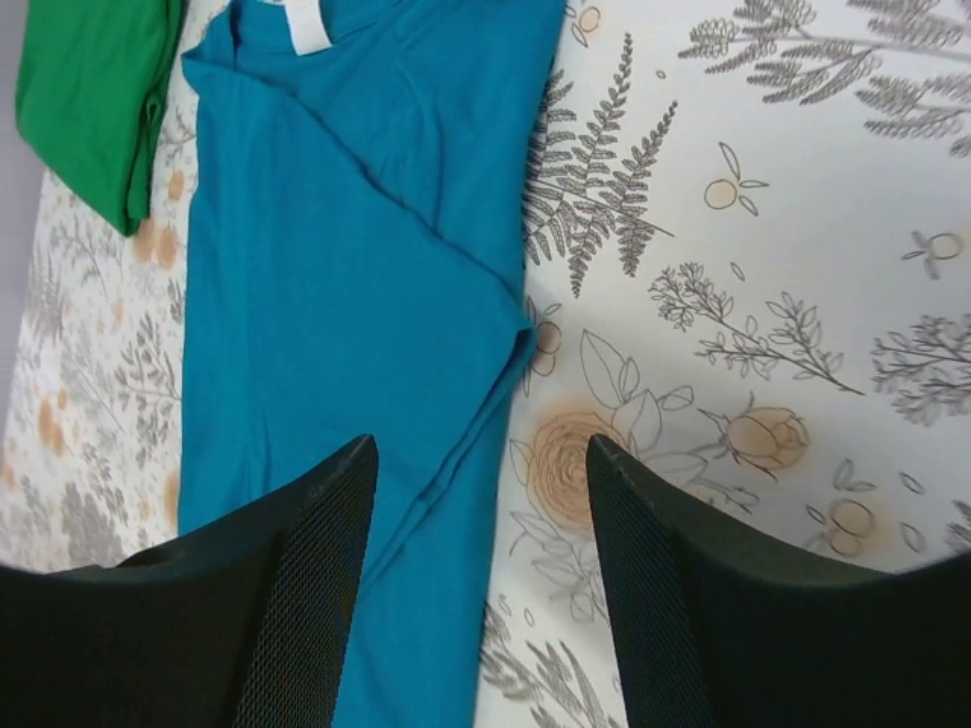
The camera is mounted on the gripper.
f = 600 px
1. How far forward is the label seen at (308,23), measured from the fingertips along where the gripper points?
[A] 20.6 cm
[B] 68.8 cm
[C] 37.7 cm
A
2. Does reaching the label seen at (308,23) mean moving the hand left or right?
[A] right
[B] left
B
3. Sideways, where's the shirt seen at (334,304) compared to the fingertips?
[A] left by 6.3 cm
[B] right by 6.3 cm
A
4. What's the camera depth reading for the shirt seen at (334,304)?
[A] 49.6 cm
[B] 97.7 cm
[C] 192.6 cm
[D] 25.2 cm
D
